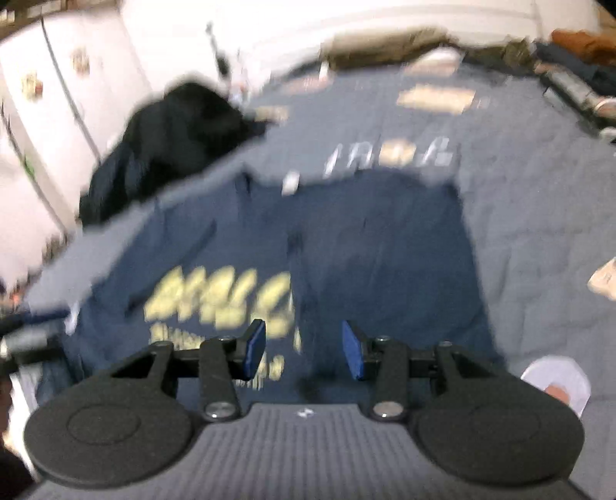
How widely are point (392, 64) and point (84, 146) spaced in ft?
6.674

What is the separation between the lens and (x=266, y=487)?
36 mm

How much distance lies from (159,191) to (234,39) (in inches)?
63.73

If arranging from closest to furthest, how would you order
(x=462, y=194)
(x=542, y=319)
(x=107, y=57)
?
(x=542, y=319)
(x=462, y=194)
(x=107, y=57)

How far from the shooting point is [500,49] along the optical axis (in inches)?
32.58

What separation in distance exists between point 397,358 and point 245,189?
38.8cm

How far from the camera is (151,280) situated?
33.2 centimetres

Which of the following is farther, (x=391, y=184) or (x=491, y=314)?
(x=391, y=184)

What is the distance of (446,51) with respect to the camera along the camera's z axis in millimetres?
975

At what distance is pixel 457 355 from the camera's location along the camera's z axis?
7.9 centimetres

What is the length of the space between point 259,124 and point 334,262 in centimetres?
58.2

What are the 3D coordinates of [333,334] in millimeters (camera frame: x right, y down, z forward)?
(23, 58, 216)

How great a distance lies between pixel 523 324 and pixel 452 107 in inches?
23.18

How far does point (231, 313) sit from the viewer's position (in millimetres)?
265

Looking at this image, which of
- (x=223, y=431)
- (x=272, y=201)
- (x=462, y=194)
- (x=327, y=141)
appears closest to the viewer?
(x=223, y=431)

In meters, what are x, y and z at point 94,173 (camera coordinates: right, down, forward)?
(-0.536, -0.218, 0.568)

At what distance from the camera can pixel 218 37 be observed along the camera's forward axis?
150.6 cm

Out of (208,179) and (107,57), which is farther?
(107,57)

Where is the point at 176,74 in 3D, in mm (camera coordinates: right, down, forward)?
(-1033, -1491, 1795)

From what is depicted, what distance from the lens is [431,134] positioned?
450 mm

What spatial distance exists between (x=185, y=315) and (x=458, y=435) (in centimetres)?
28.3

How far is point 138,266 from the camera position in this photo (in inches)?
14.25
